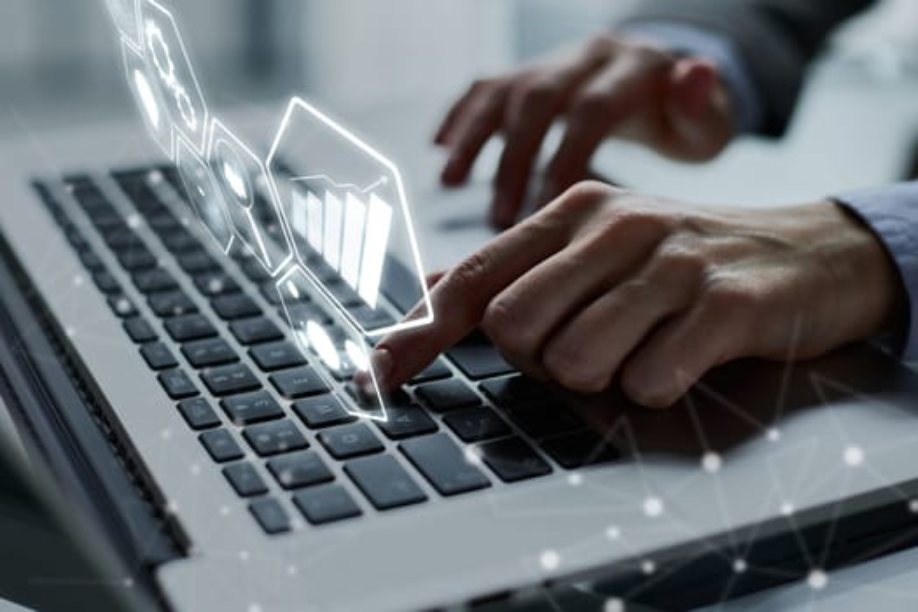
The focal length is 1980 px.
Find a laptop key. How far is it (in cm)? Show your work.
Pixel: (443, 464)
Edge pixels: (406, 441), (485, 486)
Span in the image = √((485 - 406)² + (486 - 441)²) = 91 px
True span ≈ 2.7 cm
Depth = focal length × true span / span in the image = 1980 × 2.7 / 91 = 58.7 cm
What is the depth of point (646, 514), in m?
0.570
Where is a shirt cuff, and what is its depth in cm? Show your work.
Pixel: (719, 58)
Edge pixels: (647, 21), (763, 116)
Span in the image = √((763 - 647)² + (116 - 21)²) = 150 px
True span ≈ 7.5 cm
Depth = focal length × true span / span in the image = 1980 × 7.5 / 150 = 99.0 cm
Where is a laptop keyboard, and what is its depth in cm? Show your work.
Pixel: (298, 399)
Edge pixels: (35, 184), (618, 457)
Span in the image = √((618 - 35)² + (457 - 184)²) = 644 px
True span ≈ 20.1 cm
Depth = focal length × true span / span in the image = 1980 × 20.1 / 644 = 61.8 cm
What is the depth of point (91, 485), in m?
0.585
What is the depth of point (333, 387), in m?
0.630
